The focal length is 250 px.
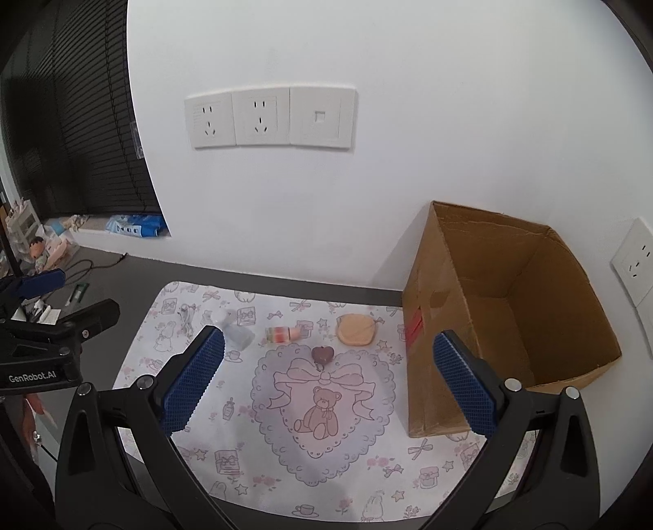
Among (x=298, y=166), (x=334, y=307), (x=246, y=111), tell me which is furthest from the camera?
(x=334, y=307)

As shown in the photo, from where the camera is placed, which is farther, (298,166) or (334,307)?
(334,307)

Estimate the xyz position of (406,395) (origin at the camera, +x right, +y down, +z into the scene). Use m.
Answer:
(0.124, 0.220, 0.344)

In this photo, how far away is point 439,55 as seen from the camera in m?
0.211

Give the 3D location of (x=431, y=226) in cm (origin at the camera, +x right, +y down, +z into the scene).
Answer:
(14.8, -4.4, 33.8)

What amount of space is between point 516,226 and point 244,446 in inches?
22.33

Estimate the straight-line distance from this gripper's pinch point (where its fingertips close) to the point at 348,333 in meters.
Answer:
0.301

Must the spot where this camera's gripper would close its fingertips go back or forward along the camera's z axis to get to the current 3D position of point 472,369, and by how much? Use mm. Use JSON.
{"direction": "back", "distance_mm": 55}

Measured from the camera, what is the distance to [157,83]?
25.4cm

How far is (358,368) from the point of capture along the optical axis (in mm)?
383

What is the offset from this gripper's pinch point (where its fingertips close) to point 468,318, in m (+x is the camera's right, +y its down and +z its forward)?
(0.128, 0.019, 0.072)

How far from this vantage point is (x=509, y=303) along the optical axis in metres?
0.453

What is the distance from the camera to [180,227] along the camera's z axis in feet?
1.509

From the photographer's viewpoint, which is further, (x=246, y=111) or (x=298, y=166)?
(x=298, y=166)

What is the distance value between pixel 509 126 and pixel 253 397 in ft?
1.827

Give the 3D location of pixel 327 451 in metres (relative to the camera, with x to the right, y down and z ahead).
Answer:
(0.000, 0.276, 0.280)

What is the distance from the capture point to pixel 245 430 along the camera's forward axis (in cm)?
29.6

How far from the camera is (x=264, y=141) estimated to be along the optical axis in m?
0.323

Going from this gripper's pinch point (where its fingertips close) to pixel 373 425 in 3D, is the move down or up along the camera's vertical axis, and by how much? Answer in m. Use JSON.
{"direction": "down", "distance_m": 0.213}

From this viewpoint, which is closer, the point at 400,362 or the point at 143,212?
the point at 400,362

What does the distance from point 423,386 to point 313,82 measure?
42.0 centimetres

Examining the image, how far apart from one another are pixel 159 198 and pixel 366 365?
499 mm

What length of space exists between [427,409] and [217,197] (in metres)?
0.458

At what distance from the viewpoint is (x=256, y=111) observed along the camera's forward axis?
0.956ft

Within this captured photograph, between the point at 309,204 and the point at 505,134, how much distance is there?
32.5cm

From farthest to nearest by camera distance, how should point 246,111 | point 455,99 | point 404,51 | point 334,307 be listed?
point 334,307
point 246,111
point 455,99
point 404,51

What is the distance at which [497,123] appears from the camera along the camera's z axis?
0.254 m
